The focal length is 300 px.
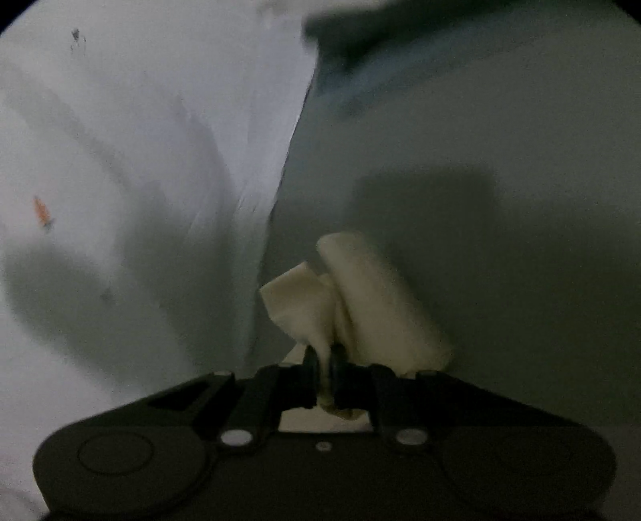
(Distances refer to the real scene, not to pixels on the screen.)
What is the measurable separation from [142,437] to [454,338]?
14.4 cm

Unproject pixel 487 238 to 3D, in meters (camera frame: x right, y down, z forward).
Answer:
(0.080, -0.020, 0.132)

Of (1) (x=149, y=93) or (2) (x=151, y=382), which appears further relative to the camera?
(2) (x=151, y=382)

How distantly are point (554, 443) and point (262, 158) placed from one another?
50.2cm

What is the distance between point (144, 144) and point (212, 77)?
151mm

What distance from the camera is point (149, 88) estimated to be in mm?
333

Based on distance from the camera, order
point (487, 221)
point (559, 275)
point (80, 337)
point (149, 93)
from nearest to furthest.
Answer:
point (559, 275) → point (487, 221) → point (149, 93) → point (80, 337)

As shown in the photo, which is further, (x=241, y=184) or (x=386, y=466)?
(x=241, y=184)

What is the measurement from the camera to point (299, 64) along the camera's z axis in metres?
0.40

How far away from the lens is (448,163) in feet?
0.51

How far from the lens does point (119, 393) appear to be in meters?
0.48

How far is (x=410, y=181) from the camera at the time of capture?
0.19 metres

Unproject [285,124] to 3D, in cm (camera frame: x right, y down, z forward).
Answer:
(-6.6, -25.5, 44.1)

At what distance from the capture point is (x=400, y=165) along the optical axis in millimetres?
198

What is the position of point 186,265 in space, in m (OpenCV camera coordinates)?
(-0.234, -0.023, 0.464)

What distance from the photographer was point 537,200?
0.346ft

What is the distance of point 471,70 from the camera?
0.13m

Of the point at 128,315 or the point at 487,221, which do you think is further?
the point at 128,315

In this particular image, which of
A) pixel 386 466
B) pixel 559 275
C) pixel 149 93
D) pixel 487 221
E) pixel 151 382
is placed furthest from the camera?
pixel 151 382

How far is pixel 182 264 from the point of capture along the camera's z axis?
1.509ft

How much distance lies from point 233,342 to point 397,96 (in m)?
0.50

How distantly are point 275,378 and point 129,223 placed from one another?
44.9cm

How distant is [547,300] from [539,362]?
0.088 feet
